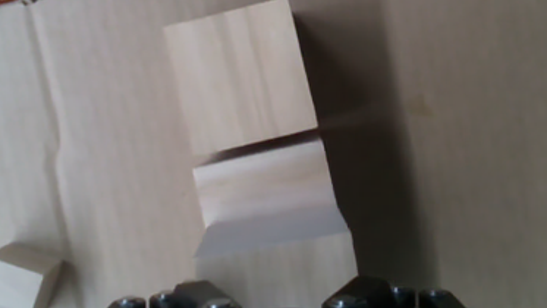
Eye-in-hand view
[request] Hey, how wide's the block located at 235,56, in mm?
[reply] 56 mm
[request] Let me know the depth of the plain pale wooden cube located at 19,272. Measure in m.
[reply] 0.326 m
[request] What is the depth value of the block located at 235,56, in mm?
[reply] 294 mm
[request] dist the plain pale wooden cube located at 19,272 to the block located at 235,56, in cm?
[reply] 15.3 cm
